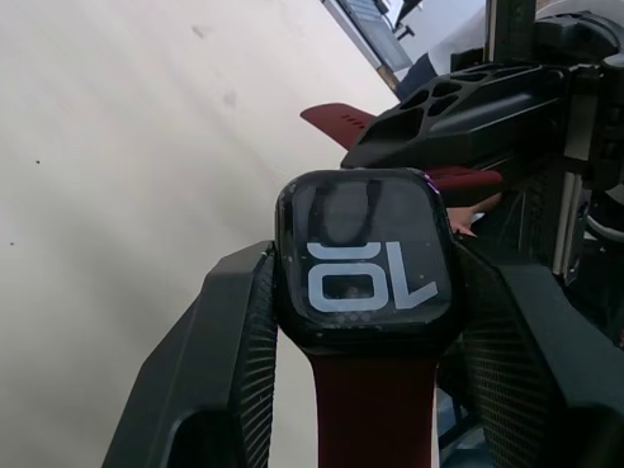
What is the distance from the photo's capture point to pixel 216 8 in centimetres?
36.2

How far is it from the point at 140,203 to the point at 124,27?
118mm

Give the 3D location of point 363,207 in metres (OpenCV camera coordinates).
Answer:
(0.010, -0.005, 0.097)

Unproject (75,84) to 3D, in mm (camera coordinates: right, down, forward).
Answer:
(-101, -64, 213)

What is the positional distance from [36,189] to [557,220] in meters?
0.167

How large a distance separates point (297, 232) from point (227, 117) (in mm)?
216

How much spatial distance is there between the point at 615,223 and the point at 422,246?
8.01 inches

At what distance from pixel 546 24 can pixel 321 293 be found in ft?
0.344

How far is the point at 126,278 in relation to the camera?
17.8cm

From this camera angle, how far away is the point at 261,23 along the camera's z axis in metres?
0.419

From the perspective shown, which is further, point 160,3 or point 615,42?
point 160,3

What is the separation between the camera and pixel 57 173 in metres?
0.181

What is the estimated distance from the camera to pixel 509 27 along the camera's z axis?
135 mm

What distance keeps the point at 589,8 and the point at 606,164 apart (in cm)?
5.1

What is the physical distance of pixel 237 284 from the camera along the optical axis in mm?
80

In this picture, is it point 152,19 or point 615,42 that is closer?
point 615,42

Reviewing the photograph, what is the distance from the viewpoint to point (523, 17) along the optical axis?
13.4cm

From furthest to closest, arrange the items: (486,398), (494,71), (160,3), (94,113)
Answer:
(160,3) > (94,113) > (494,71) > (486,398)

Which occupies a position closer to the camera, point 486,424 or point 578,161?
point 486,424

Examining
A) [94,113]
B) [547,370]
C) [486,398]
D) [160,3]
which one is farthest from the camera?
[160,3]

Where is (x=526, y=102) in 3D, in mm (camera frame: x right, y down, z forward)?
(52, -32, 118)

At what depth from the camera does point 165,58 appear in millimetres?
276

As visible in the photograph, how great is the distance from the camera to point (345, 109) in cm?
16.1
